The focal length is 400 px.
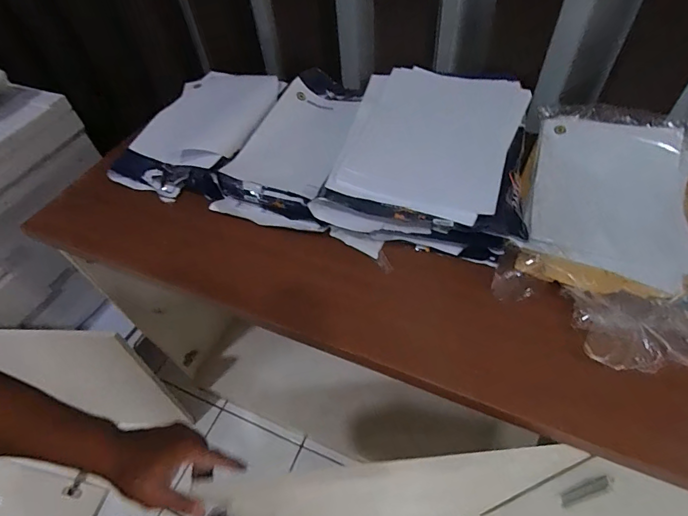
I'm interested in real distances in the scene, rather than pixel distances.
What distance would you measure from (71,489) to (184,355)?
1.721 feet

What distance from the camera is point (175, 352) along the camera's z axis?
123.7 cm

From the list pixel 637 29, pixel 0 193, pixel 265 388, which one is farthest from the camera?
pixel 265 388

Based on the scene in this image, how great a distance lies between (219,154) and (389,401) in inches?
32.87

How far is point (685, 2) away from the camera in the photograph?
0.624 metres

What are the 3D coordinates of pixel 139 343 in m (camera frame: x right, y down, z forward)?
(-0.702, 0.293, 1.358)

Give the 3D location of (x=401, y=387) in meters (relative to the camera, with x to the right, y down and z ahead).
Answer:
(0.166, 0.376, 1.149)

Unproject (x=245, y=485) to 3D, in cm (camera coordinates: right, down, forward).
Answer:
(-29.9, 69.4, 120.3)

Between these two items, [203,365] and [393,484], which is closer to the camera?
[393,484]

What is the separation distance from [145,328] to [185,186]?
1.985 ft

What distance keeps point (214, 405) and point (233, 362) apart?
157 mm

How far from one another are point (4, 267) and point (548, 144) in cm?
138.9

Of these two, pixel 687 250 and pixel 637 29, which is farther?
pixel 637 29

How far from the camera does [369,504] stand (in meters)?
1.085

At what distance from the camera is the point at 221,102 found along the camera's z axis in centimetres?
81.7

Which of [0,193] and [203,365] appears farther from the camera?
[203,365]

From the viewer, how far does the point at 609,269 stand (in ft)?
1.765

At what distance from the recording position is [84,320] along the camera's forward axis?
1.321 meters

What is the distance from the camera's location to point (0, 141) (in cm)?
102.6

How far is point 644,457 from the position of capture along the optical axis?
443mm

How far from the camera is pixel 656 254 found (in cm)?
54.5

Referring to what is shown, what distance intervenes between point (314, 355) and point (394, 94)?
85.9cm

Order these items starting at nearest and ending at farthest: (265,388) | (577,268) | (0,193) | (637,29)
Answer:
(577,268), (637,29), (0,193), (265,388)
